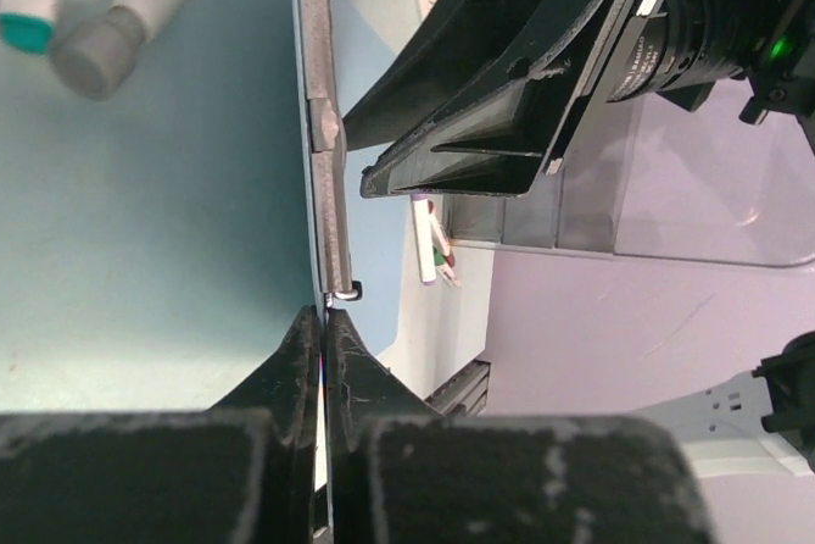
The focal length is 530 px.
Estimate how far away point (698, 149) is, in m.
0.443
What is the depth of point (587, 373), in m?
0.825
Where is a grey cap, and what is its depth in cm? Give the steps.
Location: (95, 53)
Endpoints: (67, 86), (136, 17)
Apparent size = √((136 − 67)² + (86 − 17)²) = 98 px
Real size ≈ 2.9 cm
Depth = focal length × real size ÷ apparent size = 530 × 2.9 ÷ 98 = 15.7 cm
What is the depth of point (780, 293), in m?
0.719
